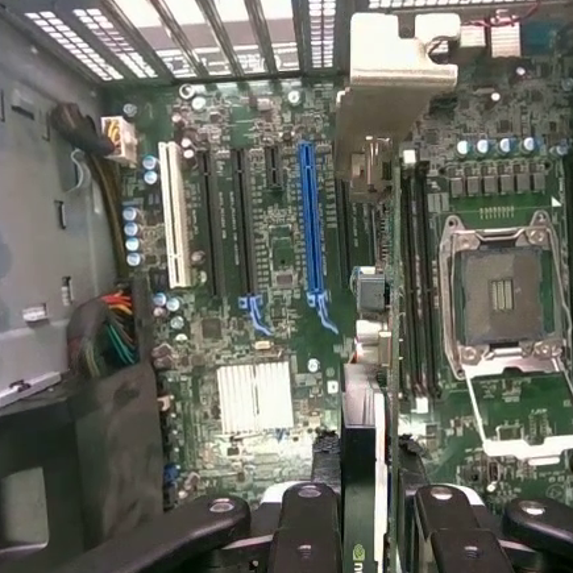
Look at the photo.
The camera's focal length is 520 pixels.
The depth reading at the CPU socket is thirteen inches.
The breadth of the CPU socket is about three inches.
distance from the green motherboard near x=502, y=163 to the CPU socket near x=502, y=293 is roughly three inches
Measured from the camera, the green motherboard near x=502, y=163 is thirteen inches away.
